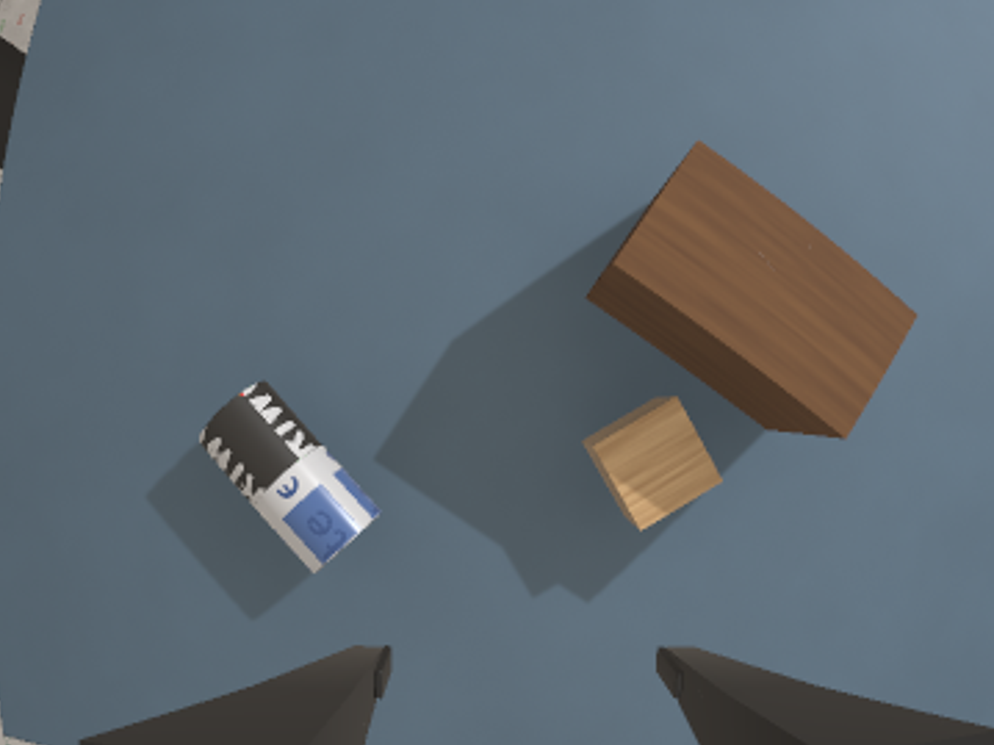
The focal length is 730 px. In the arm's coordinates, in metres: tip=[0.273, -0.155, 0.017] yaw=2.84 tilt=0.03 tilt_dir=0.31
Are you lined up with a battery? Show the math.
Battery: pixel (286, 474)
Spot straight below the gripper: (518, 593)
Offset right in the image ≈ -0.063 m
Offset up in the image ≈ 0.037 m
Image right, in the arm's axes = (cos(yaw), sin(yaw)) = (cos(2.84), sin(2.84)) = (-0.955, 0.297)
Image up, in the arm's axes = (-sin(yaw), cos(yaw)) = (-0.297, -0.955)
Move = offset right × image right + offset up × image up = -0.063 × (-0.955, 0.297) + 0.037 × (-0.297, -0.955) = (0.049, -0.054) m
New position = tip + move = (0.273, -0.155) + (0.049, -0.054) = (0.322, -0.209) m
Length of the move = √(0.049² + (-0.054)²) = 0.073 m
Lined up (within 0.02 m)? 0.073 ≥ 0.02, so no
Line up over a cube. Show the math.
Cube: pixel (652, 461)
Spot straight below the gripper: (518, 593)
Offset right in the image ≈ 0.033 m
Offset up in the image ≈ 0.042 m
Image right, in the arm's axes = (cos(yaw), sin(yaw)) = (cos(2.84), sin(2.84)) = (-0.955, 0.297)
Image up, in the arm's axes = (-sin(yaw), cos(yaw)) = (-0.297, -0.955)
Move = offset right × image right + offset up × image up = 0.033 × (-0.955, 0.297) + 0.042 × (-0.297, -0.955) = (-0.044, -0.030) m
New position = tip + move = (0.273, -0.155) + (-0.044, -0.030) = (0.229, -0.185) m
Length of the move = √((-0.044)² + (-0.030)²) = 0.053 m
Lined up before the move (within 0.02 m)? 0.053 ≥ 0.02, so no
